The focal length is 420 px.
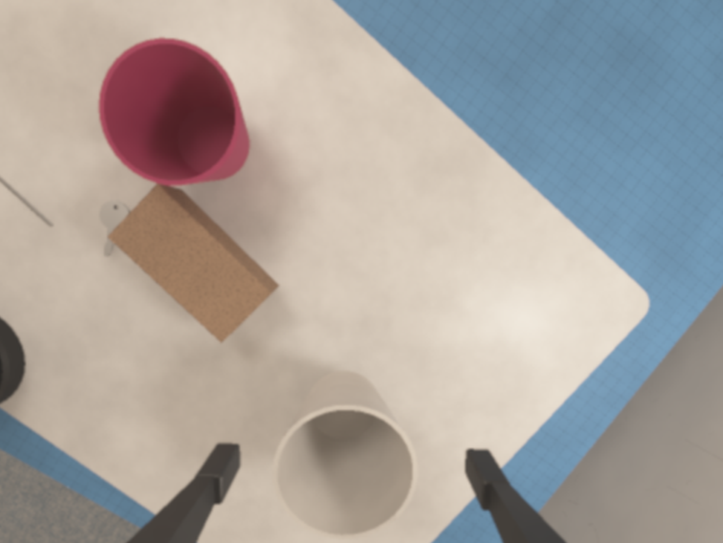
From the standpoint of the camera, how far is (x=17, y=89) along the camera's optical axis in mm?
315

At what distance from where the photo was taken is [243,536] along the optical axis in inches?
14.15

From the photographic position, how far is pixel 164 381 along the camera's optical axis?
13.47 inches

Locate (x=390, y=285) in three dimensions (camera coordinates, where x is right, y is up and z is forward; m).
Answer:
(0.024, -0.013, 0.345)

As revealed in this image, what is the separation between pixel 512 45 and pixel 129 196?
320 mm

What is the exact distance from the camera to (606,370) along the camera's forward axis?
0.36 meters

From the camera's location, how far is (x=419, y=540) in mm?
369

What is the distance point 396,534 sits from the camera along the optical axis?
36.7 centimetres

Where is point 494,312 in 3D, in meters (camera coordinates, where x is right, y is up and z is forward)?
(0.112, -0.037, 0.352)

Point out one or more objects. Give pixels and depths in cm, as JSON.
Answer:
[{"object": "key", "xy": [112, 219], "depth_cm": 32.4}, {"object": "cup", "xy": [173, 113], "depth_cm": 30.6}, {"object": "box", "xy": [193, 260], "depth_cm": 29.0}]

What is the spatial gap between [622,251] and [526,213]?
3.51 inches

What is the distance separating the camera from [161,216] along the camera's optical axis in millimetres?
286

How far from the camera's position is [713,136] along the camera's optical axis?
1.141ft
